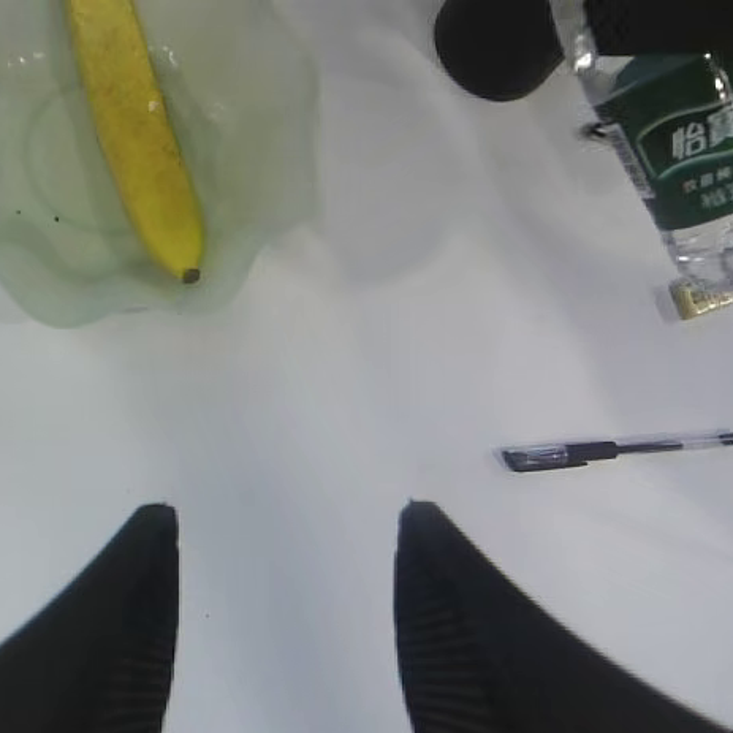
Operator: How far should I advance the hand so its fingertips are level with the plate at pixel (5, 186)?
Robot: roughly 12.4 in
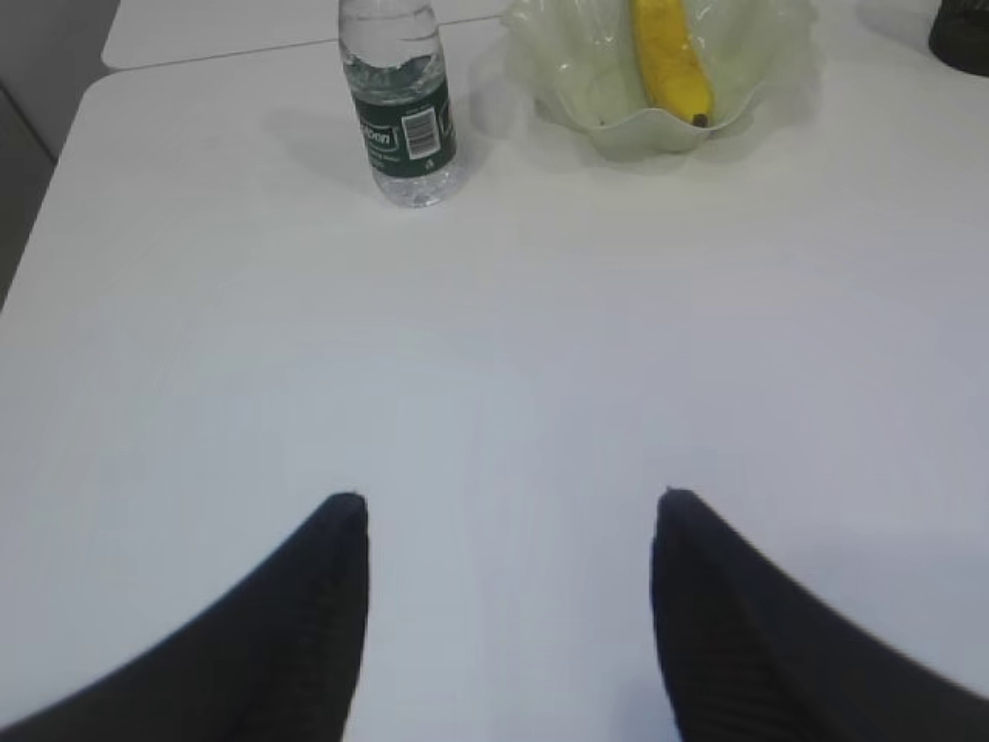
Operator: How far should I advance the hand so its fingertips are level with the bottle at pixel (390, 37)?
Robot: roughly 14.1 in
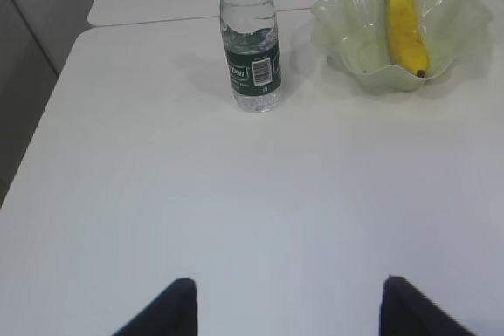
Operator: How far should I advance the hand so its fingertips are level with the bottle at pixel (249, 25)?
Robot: roughly 14.3 in
